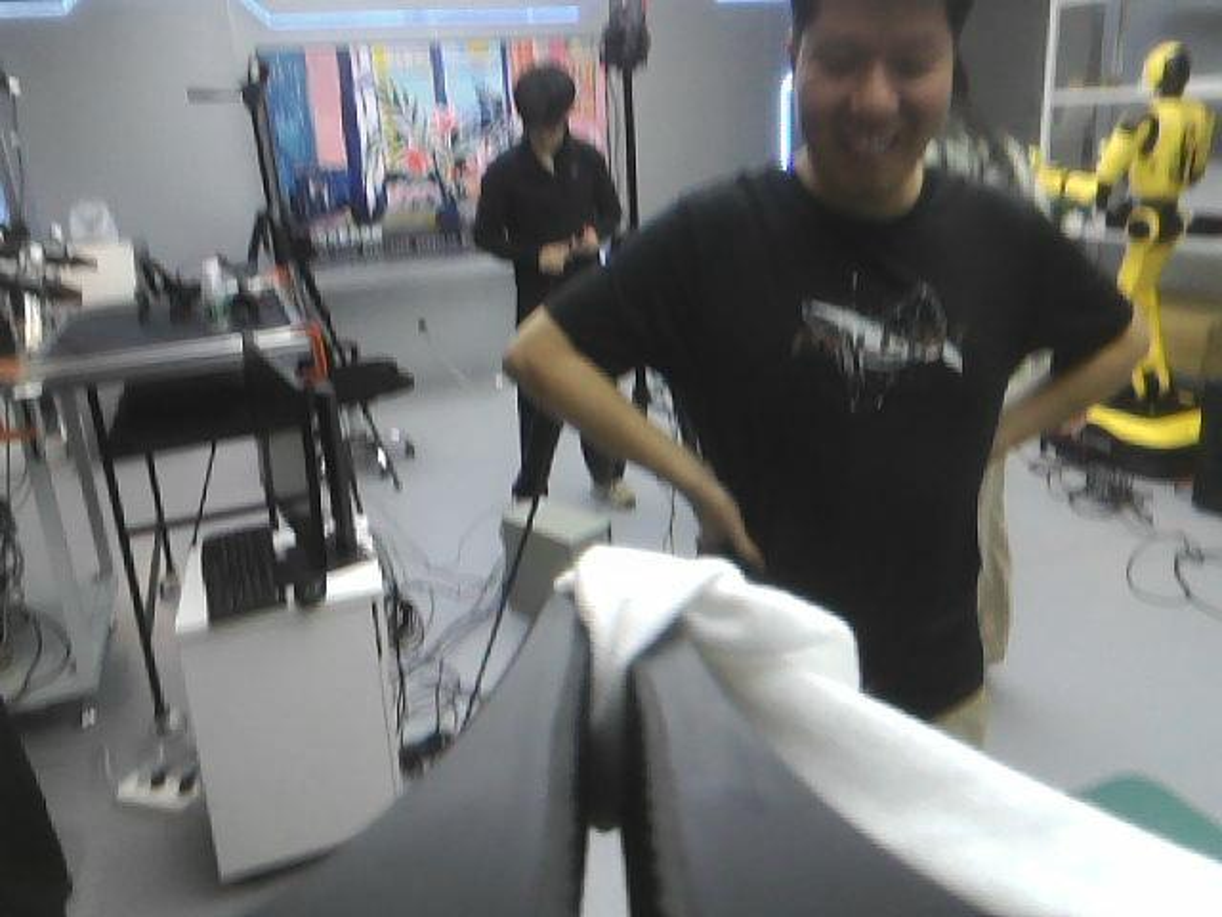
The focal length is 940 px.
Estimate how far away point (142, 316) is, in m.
2.88
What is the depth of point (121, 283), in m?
3.25
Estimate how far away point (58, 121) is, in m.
4.22
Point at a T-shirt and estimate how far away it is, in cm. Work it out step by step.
Position in the image: (837, 352)
Edge pixels: (744, 510), (1066, 241)
Size in pixels = √((1066 - 744)² + (510 - 241)²) = 420 px
Real size ≈ 44.7 cm
Depth = focal length × real size / size in pixels = 940 × 44.7 / 420 = 100.0 cm
